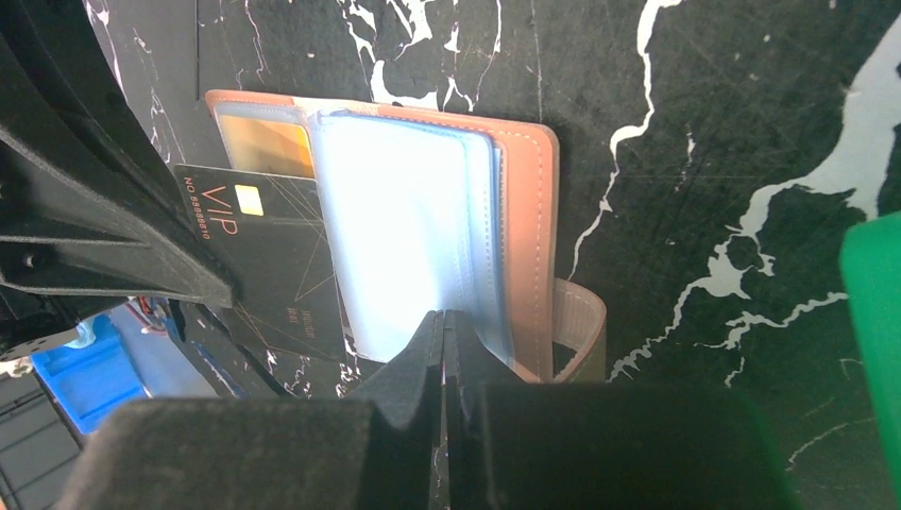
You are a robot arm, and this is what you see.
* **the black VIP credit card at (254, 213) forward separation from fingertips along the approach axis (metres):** 0.037
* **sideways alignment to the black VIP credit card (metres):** left by 0.067
